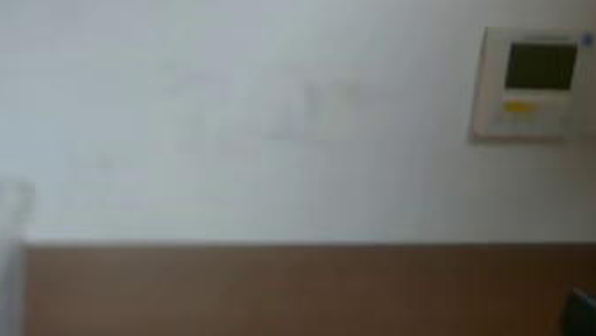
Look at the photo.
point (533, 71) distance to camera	65.2 centimeters
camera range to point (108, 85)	58.5 centimeters
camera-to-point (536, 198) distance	71.5 centimeters
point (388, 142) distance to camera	65.8 centimeters
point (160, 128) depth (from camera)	60.9 centimeters
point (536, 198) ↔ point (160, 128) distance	45.3 centimeters
